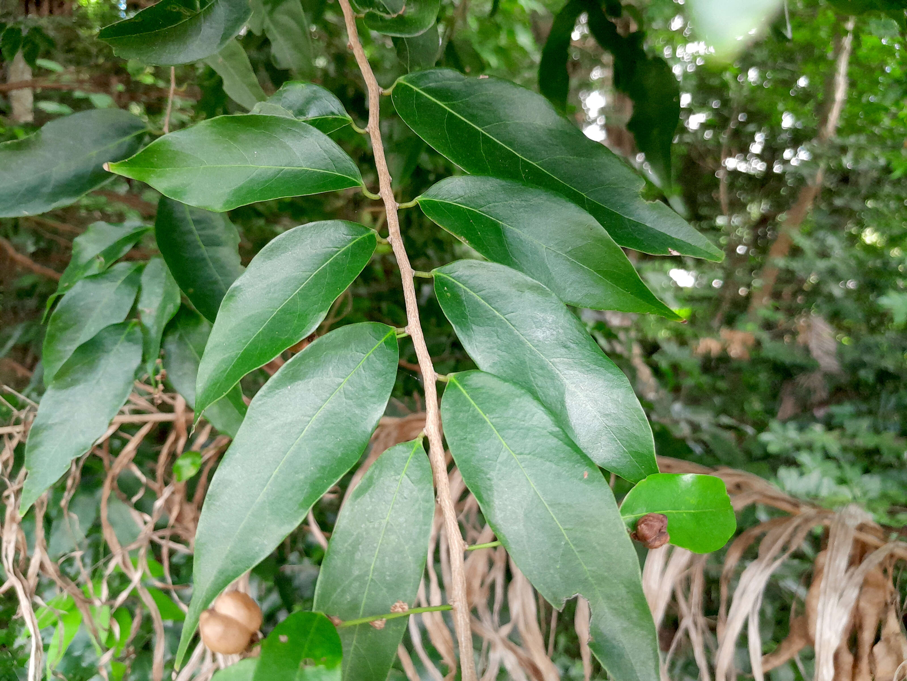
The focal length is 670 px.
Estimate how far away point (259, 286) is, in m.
0.207
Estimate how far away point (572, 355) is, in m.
0.197
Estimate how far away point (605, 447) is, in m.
0.189
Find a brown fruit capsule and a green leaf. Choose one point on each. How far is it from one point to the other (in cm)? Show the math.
Brown fruit capsule: at (223, 633), depth ≈ 19.6 cm
Green leaf: at (291, 453), depth ≈ 18.7 cm
Difference in the image plane ≈ 5.8 cm
Depth difference = 19.6 - 18.7 = 0.9 cm
Distance = sqrt(difference in the image plane^2 + depth difference^2) = sqrt(5.8^2 + 0.9^2) = 5.9 cm
